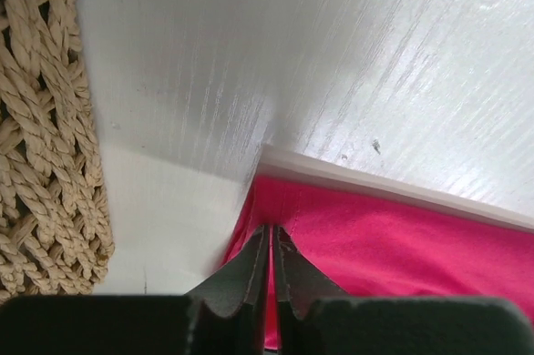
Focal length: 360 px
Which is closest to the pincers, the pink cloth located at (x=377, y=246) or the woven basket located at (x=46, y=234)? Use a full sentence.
Between the pink cloth located at (x=377, y=246) and the woven basket located at (x=46, y=234), the end effector is closest to the pink cloth.
